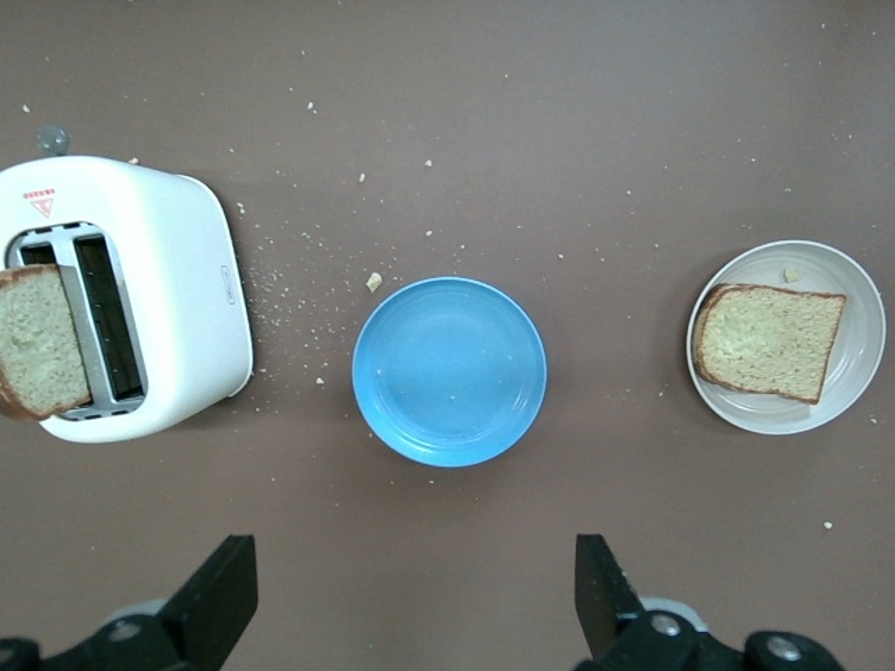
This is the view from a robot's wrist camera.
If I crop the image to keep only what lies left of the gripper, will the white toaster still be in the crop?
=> yes
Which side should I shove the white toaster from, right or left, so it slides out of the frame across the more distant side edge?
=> left
